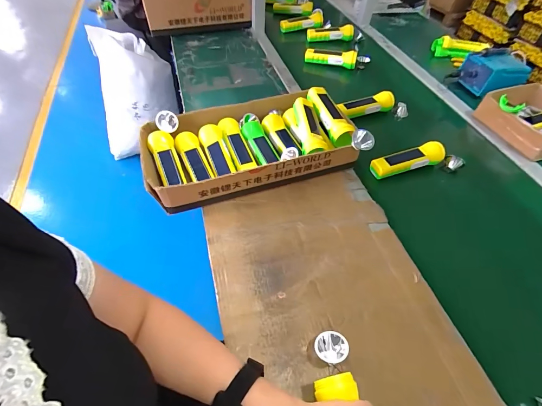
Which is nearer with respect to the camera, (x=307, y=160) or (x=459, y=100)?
(x=307, y=160)

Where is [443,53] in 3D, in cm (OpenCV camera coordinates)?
(59.6, -51.8, 103.8)

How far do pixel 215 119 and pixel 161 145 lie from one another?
13.5cm

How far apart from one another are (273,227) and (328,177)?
176mm

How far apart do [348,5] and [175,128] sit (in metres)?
1.183

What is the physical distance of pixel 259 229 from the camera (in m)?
0.556

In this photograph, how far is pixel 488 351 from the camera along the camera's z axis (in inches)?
33.50

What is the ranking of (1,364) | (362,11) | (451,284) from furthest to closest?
(362,11) → (451,284) → (1,364)

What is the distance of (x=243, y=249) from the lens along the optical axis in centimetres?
52.7

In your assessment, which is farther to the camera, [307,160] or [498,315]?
[498,315]

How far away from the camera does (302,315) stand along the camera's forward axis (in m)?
0.455

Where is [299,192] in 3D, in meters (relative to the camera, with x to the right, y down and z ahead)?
(0.059, -0.021, 0.622)

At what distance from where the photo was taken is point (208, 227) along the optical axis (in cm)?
55.2

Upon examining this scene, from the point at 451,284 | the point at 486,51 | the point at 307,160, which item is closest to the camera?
the point at 307,160

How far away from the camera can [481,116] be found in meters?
0.803

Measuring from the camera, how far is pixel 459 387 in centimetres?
39.9

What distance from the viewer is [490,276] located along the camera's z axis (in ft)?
2.840

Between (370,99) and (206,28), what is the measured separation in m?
0.655

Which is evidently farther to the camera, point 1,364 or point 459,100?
point 459,100

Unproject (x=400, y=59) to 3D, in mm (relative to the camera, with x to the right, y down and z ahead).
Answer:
(420, -466, 977)

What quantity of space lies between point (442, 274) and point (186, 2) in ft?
4.010

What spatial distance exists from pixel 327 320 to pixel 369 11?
4.831ft

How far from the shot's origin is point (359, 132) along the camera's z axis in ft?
1.892
